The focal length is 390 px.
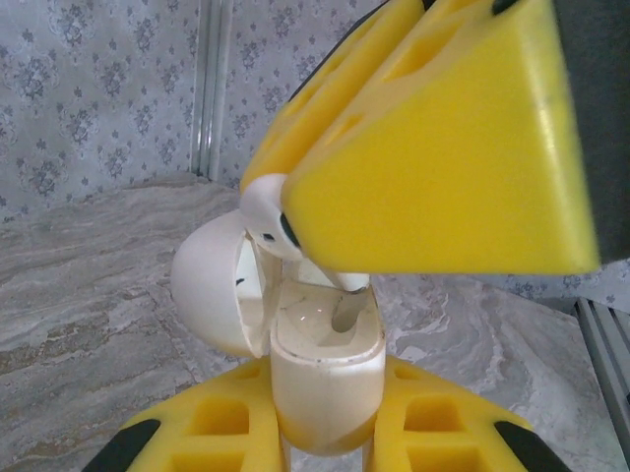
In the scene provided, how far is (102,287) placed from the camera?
402mm

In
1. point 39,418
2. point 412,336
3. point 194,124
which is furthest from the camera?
point 194,124

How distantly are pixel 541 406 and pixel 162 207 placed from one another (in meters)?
0.548

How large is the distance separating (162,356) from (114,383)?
1.74 inches

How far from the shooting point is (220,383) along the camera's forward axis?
7.3 centimetres

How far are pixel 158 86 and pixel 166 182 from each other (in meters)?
0.163

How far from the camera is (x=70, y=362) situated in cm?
31.4

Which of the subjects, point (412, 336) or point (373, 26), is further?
point (412, 336)

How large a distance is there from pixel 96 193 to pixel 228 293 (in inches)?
25.56

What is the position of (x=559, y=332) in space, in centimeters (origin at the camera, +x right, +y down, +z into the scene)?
(31.7, 12.7, 50.5)

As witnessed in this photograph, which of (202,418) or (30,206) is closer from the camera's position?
(202,418)

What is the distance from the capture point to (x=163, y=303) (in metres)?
0.400

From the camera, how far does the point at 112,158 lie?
615mm

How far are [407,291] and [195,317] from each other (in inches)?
18.89

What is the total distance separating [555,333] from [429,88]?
0.564 metres

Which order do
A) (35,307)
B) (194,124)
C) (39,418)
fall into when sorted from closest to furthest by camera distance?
(39,418)
(35,307)
(194,124)

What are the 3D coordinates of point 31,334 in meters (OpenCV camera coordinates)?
(-0.249, 0.085, 0.330)

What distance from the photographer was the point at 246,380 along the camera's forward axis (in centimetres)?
7.5

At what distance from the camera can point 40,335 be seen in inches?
13.02

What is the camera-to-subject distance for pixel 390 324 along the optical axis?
44.9 cm

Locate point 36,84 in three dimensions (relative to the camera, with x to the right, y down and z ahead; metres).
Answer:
(-0.353, -0.190, 0.476)

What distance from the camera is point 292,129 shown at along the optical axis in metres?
0.074

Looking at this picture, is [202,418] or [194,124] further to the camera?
[194,124]
